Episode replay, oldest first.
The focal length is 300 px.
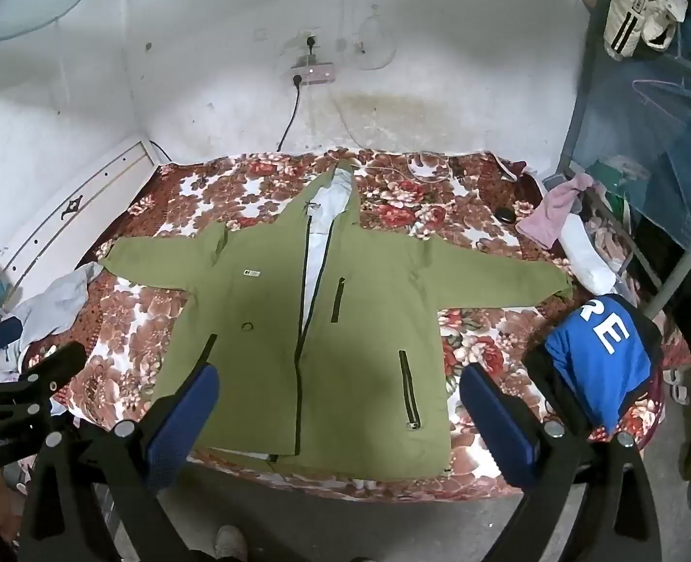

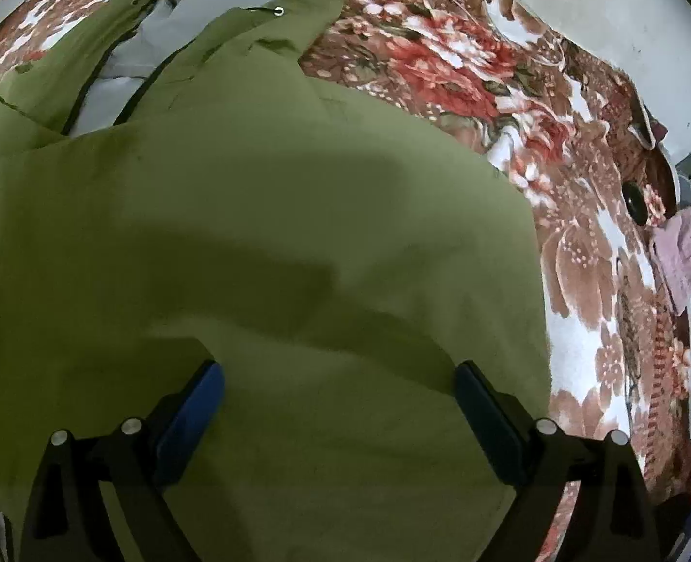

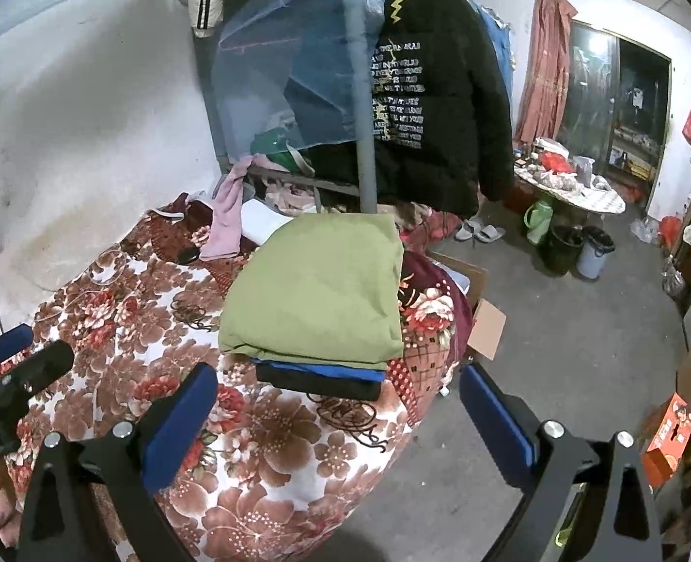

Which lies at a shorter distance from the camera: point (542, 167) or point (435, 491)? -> point (435, 491)
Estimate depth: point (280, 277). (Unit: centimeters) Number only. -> 53.2
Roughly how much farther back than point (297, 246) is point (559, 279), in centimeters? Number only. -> 98.2
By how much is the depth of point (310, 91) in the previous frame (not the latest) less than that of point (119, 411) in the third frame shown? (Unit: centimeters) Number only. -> 39.3
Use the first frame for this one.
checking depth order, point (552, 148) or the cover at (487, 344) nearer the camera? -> cover at (487, 344)
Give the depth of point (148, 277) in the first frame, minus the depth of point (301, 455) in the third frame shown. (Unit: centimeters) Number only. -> 34.7
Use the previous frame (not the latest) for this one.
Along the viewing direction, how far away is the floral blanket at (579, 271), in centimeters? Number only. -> 21.2
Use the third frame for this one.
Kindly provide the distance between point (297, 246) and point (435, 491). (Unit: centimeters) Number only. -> 92.4
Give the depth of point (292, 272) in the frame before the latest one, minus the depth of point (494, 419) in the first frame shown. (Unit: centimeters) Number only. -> 3.6
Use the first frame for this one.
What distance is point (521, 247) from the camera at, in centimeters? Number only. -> 93.3
